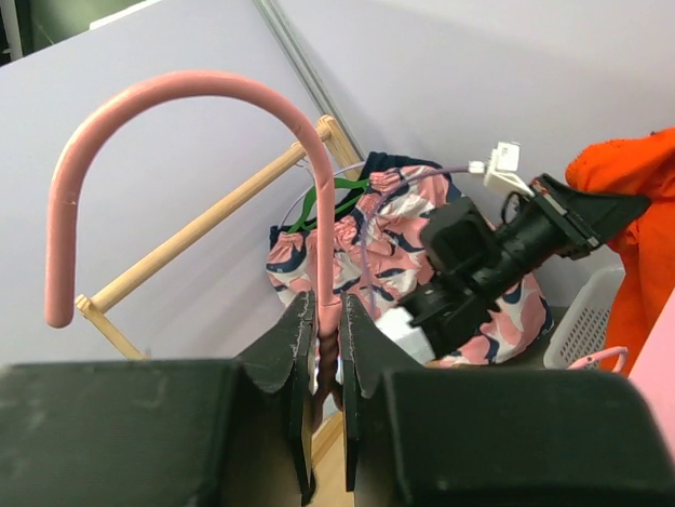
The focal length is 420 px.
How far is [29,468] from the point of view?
1.16 inches

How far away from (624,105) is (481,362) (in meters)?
0.495

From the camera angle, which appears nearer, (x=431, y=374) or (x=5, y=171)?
(x=431, y=374)

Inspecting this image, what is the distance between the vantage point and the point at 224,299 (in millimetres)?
860

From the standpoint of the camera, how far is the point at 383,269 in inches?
33.55

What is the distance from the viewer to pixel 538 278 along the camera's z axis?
890 mm

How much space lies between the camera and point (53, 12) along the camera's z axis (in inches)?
103.93

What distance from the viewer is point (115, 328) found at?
0.573 m

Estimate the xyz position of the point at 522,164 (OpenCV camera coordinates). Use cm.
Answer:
(33.1, -15.9, 75.5)

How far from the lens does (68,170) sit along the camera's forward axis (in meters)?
0.088

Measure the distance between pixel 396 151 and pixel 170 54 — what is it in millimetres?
499

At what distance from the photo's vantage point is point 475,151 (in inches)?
31.66

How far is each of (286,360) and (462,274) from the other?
1.332ft

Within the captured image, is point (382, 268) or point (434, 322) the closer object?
point (434, 322)

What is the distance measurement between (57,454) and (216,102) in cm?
91.2

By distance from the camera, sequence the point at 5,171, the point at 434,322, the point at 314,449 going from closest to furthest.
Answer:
the point at 434,322 → the point at 5,171 → the point at 314,449

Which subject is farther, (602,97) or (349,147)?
(349,147)

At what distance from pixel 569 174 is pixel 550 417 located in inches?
21.23

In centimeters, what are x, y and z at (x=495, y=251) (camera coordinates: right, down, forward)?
(17.2, -0.2, 46.0)

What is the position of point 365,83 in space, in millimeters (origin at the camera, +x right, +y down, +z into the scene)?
(59, -355, 880)

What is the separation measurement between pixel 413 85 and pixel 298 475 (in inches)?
32.61

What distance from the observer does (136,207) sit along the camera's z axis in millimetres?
771

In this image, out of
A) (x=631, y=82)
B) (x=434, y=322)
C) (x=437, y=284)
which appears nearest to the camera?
(x=434, y=322)
